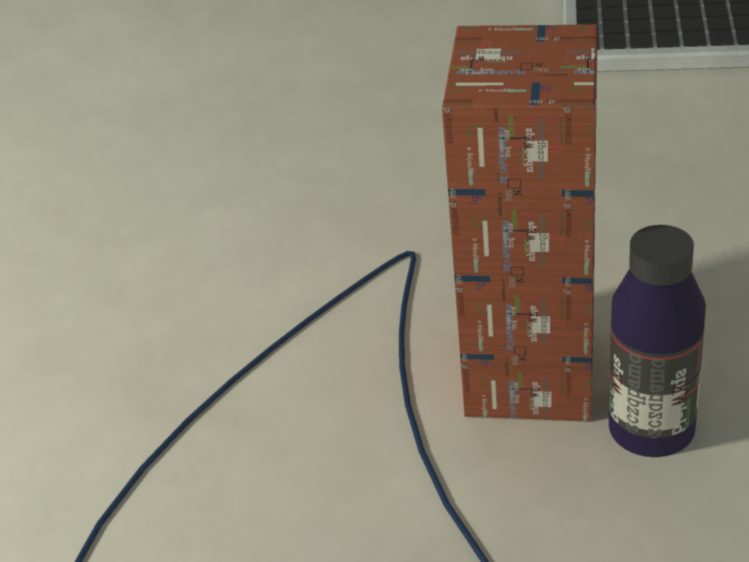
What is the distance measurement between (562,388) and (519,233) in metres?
0.107

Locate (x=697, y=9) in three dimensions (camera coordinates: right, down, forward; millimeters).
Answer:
(241, -202, 1019)

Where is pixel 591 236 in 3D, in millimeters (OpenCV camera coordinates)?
(104, -21, 655)

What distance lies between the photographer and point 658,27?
1.005 meters

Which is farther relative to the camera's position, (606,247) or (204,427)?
(606,247)

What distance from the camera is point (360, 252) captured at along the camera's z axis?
86.7 centimetres

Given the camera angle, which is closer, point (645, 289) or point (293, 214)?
point (645, 289)

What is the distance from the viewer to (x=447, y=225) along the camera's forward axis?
880 mm

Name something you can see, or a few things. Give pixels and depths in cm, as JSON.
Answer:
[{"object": "bottle", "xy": [656, 345], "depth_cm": 66.4}]

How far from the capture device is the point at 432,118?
0.974m

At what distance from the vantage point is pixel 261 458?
2.432 feet

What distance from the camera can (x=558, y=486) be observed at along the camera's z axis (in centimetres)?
70.7

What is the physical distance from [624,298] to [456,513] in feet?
0.456

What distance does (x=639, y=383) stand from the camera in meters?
0.684

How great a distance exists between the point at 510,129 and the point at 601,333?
20.7 cm

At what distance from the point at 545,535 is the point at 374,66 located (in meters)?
0.461

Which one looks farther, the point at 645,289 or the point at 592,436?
the point at 592,436

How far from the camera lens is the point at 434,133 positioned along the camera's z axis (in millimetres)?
959
